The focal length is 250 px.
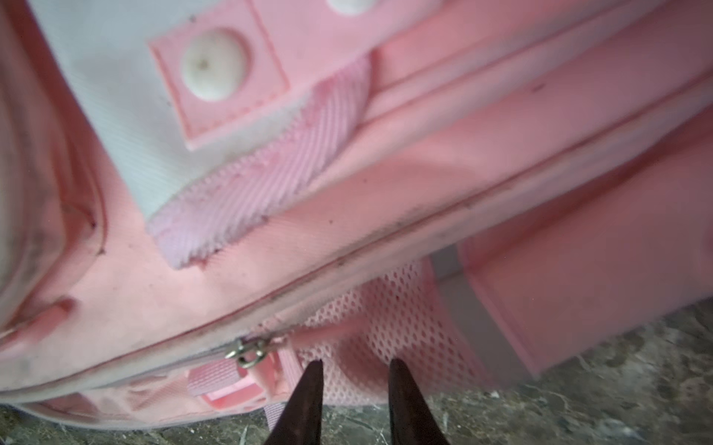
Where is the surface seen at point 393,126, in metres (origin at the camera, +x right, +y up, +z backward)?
(0.009, 0.021, -0.053)

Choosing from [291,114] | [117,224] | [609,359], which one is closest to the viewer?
[291,114]

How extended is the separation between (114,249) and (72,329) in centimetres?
3.6

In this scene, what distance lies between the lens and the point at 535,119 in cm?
5.9

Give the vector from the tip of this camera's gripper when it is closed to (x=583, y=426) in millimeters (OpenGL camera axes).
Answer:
(120, -44, -33)

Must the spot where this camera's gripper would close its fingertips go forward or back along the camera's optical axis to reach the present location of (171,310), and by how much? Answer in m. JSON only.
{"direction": "back", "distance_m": 0.021}

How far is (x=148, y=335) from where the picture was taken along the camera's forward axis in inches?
3.06

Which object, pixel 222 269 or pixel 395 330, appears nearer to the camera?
pixel 222 269

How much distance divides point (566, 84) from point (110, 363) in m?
0.153

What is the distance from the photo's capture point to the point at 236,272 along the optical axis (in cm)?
6.7

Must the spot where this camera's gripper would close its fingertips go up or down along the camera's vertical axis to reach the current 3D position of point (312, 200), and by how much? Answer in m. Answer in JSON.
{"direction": "up", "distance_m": 0.057}

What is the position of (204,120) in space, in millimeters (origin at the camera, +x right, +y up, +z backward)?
(-32, 22, -53)

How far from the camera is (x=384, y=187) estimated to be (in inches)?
2.42

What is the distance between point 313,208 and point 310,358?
6.0 centimetres

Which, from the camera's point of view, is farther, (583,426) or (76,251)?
(583,426)

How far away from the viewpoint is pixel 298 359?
0.095m

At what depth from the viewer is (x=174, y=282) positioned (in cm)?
7.1

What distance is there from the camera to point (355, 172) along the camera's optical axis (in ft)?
0.198

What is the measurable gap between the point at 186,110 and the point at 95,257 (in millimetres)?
56

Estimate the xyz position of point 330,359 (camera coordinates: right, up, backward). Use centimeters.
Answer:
(-0.9, -4.5, -9.2)

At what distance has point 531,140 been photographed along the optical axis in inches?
2.37

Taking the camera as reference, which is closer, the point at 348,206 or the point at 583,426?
the point at 348,206

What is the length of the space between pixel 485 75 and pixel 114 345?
0.420 ft

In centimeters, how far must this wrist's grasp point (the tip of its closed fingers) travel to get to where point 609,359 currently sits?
12.9

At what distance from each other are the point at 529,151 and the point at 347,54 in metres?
0.048

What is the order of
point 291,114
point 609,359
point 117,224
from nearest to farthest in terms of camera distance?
point 291,114, point 117,224, point 609,359

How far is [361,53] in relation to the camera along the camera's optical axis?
50mm
